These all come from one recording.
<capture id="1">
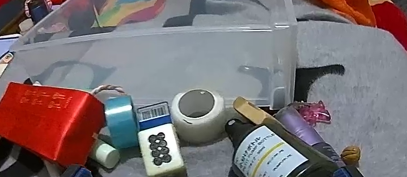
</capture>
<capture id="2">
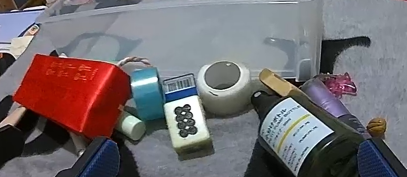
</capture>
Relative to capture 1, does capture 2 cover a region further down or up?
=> Down.
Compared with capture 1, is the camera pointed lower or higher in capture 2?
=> Lower.
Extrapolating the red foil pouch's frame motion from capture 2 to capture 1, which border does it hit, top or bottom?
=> Bottom.
